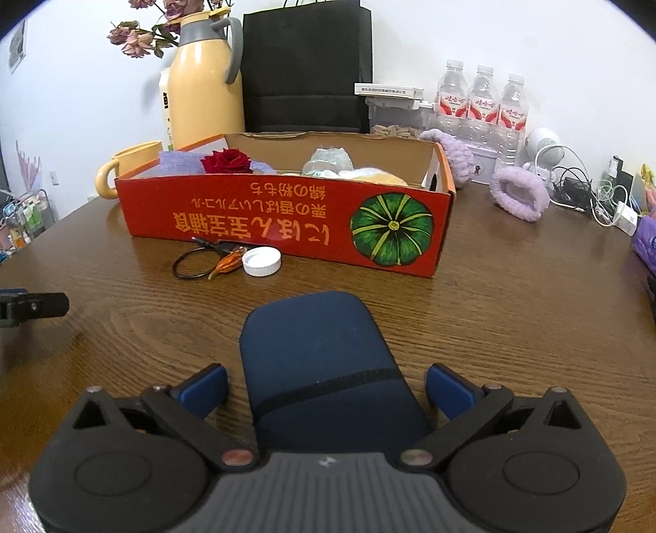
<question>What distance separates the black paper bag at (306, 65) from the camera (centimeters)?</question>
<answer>45.0 centimeters</answer>
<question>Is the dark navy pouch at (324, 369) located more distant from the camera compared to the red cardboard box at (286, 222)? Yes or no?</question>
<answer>No</answer>
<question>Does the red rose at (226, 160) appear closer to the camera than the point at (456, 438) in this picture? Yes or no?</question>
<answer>No</answer>
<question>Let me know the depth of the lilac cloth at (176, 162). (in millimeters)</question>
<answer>285 millimeters</answer>
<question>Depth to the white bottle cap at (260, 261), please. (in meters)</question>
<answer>0.231 meters</answer>
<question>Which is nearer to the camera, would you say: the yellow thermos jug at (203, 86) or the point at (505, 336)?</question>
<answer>The point at (505, 336)</answer>
